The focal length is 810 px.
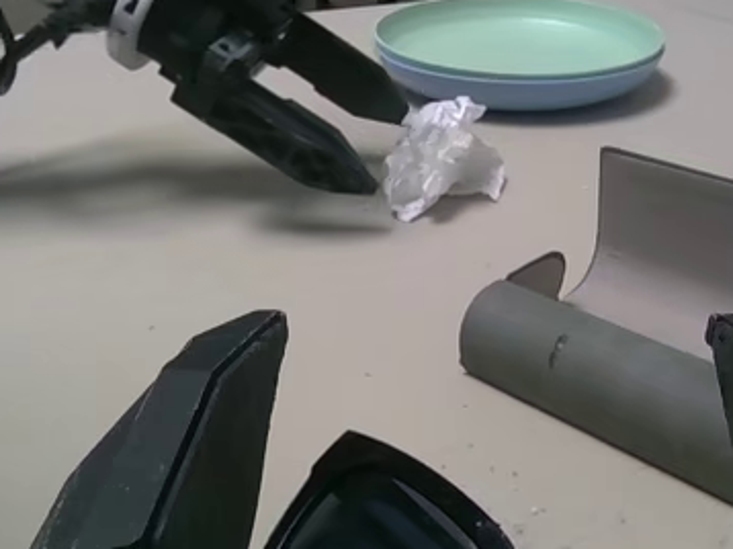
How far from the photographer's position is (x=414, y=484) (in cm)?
18.8

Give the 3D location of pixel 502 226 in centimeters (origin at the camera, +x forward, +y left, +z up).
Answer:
(34.4, -6.0, 2.1)

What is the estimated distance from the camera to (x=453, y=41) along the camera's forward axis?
1.842ft

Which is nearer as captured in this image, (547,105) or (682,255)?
(682,255)

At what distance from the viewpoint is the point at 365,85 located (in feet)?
1.269

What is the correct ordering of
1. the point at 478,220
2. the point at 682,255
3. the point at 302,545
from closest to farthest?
the point at 302,545
the point at 682,255
the point at 478,220

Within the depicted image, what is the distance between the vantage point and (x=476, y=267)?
314mm

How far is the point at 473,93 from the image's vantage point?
46.5 centimetres

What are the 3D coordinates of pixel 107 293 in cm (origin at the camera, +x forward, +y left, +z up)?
(30.2, 9.4, -0.7)

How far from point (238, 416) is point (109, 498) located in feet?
0.083

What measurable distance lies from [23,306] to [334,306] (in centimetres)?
11.1

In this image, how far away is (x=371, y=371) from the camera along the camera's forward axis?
0.256 m

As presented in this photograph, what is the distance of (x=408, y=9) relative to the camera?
567 mm

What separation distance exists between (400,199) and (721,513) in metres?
0.201

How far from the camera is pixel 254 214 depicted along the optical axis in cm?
35.8

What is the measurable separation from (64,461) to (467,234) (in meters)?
0.184

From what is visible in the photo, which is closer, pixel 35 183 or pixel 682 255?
pixel 682 255

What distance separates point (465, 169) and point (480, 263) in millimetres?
65

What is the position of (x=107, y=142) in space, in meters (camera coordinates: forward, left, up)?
(0.436, 0.136, 0.071)

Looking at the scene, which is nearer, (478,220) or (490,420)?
(490,420)

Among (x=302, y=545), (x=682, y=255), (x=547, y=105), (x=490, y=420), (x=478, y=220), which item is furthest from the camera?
(x=547, y=105)

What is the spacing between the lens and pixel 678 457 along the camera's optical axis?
0.685ft

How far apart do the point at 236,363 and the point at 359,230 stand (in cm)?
23.7
